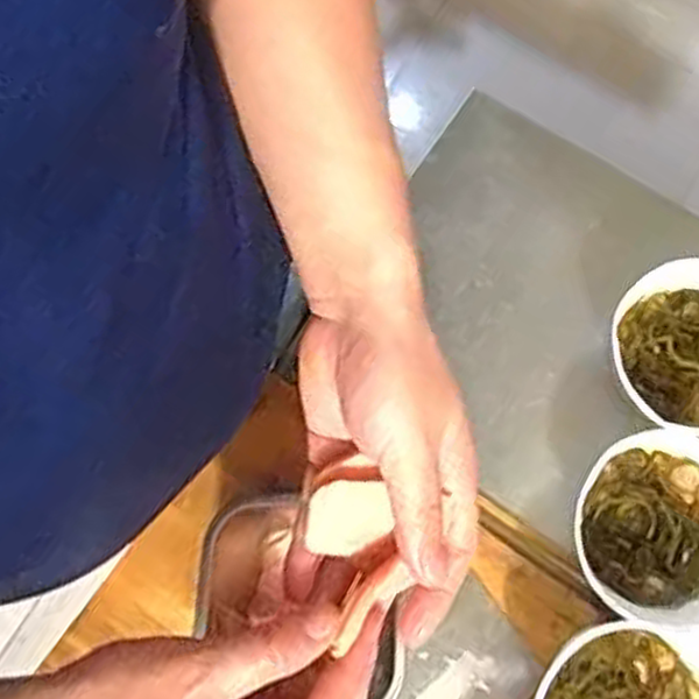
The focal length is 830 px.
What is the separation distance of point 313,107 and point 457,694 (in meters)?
0.407

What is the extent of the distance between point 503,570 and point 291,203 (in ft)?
1.064

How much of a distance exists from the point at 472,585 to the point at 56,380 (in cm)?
37.8

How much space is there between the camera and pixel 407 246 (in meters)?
0.400

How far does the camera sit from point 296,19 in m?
0.385

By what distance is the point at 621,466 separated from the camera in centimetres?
58.6

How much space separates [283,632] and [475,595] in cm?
23.9

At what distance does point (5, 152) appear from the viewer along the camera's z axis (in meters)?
0.237

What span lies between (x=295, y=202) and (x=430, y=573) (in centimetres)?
18.4

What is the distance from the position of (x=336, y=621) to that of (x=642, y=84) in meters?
1.382

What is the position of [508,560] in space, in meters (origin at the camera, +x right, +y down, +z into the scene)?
(0.117, 0.142, 0.607)

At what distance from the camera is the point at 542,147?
65.4 cm

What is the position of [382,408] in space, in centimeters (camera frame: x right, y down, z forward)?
(1.8, 2.3, 38.9)

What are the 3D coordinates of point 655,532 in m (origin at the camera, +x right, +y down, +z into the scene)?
(0.211, 0.121, 0.568)

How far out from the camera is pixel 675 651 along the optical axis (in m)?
0.563

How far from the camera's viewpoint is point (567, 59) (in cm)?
154.0

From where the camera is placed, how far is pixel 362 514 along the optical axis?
1.992 ft

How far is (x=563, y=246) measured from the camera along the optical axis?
0.648 m
